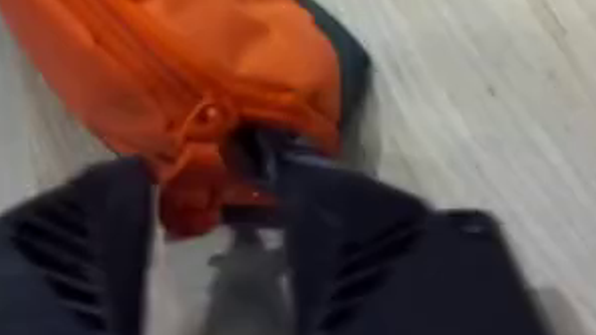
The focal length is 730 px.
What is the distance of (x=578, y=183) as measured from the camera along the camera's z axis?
0.708 ft

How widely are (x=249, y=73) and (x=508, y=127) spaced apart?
3.17 inches

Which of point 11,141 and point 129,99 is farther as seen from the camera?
point 11,141

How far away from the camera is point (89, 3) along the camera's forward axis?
0.19m

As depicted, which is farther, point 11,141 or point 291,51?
point 11,141

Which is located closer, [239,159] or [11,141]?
[239,159]

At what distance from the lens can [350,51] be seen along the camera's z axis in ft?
0.80

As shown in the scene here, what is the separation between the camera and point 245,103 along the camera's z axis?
0.21 m

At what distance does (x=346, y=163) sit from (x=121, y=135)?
74 millimetres

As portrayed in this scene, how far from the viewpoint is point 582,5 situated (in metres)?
0.23

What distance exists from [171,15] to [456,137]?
9.8 cm

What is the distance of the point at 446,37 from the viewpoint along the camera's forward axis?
24.6 centimetres

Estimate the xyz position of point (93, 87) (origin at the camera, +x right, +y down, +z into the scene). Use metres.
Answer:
(-0.061, -0.024, 0.213)

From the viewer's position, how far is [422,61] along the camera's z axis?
24.6 cm

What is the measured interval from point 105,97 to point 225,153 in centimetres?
4.1

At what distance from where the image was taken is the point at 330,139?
224 mm

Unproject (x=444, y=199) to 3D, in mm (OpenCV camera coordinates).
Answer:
(43, 9, 228)

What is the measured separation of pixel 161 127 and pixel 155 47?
2.9cm

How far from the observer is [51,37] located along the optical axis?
0.697 feet

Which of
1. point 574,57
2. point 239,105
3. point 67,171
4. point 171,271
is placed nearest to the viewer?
point 239,105

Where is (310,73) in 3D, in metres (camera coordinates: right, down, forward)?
(0.003, -0.028, 0.217)

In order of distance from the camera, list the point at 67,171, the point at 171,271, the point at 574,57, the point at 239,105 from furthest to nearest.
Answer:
the point at 67,171 → the point at 171,271 → the point at 574,57 → the point at 239,105

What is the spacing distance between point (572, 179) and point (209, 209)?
10.3cm
